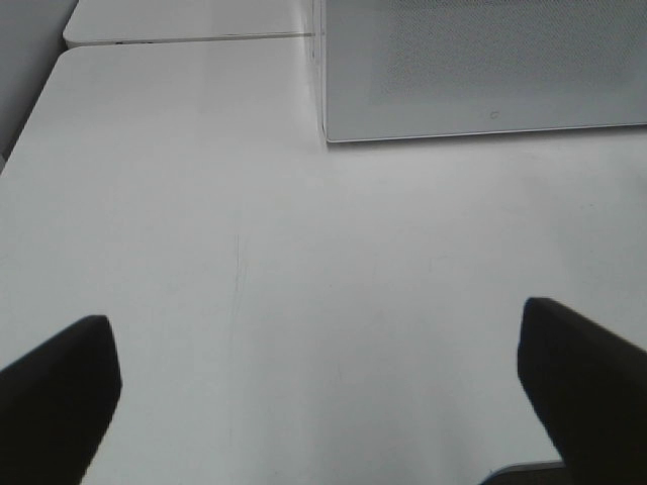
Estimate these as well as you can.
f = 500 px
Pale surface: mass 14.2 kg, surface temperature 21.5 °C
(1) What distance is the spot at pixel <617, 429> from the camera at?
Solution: 0.087 metres.
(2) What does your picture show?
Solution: It shows a mostly empty pale surface with a grey panel at the top right and two dark gripper fingers at the bottom corners.
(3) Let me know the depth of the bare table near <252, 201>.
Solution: 0.499 metres.
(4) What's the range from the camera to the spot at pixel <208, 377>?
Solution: 0.384 metres.
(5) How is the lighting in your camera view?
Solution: The lighting is soft and fairly even, with the corners a little darker.
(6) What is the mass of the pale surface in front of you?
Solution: 14.2 kg
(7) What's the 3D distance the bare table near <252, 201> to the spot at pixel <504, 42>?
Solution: 0.278 metres.
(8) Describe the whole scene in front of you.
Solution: You are looking over a wide, smooth, whitish surface with nothing loose lying on it. A grey, finely textured panel with a plain border takes up the top right, and a pale strip runs along the top left. Your two black gripper fingers reach in from the lower left and lower right.
